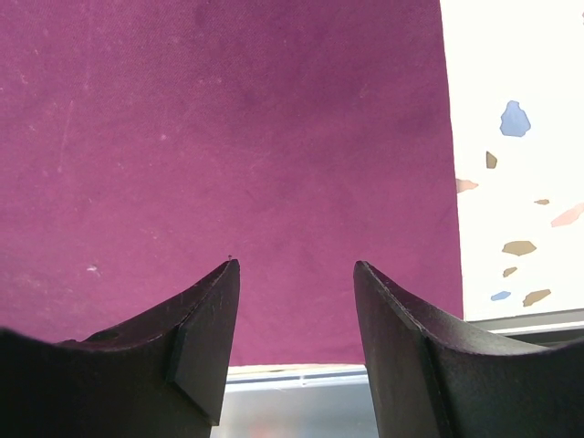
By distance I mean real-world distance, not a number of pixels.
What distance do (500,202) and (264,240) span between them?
144 mm

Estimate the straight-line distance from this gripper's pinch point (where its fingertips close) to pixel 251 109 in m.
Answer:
0.078

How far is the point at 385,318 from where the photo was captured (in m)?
0.096

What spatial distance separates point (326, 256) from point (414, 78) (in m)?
0.129

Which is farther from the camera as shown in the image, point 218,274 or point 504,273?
point 504,273

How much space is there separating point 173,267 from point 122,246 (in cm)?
3.8

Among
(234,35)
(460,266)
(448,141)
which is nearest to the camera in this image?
(234,35)

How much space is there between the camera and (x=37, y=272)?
287 mm

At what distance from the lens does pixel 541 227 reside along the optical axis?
0.215 meters

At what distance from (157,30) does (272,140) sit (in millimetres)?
68

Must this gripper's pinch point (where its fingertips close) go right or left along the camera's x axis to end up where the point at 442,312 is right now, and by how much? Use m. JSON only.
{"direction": "right", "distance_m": 0.038}

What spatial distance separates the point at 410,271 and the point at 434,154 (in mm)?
99

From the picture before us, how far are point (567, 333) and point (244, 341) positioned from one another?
0.940 ft

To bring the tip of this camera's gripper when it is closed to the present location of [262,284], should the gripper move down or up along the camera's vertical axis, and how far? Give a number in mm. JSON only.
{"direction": "down", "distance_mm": 28}

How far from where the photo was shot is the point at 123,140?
0.186 meters

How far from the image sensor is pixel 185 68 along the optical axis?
0.156 m

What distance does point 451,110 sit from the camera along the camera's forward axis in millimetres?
165

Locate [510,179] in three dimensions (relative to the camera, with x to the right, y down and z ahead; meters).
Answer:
(0.113, -0.024, 0.191)

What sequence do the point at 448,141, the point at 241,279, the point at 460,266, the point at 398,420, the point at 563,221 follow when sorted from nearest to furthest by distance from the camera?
1. the point at 398,420
2. the point at 448,141
3. the point at 563,221
4. the point at 460,266
5. the point at 241,279

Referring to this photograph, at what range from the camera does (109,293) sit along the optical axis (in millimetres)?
303

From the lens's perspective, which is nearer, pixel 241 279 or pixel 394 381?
pixel 394 381

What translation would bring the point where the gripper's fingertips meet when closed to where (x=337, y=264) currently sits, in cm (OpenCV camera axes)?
(2.8, 1.0, 10.2)

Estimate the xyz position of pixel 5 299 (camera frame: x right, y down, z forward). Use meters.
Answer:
(-0.271, 0.069, 0.327)

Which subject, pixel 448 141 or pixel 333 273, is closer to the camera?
pixel 448 141

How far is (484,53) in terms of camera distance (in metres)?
0.146

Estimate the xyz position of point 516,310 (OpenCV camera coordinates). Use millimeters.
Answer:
(174, 69, 284)

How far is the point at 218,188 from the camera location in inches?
8.15
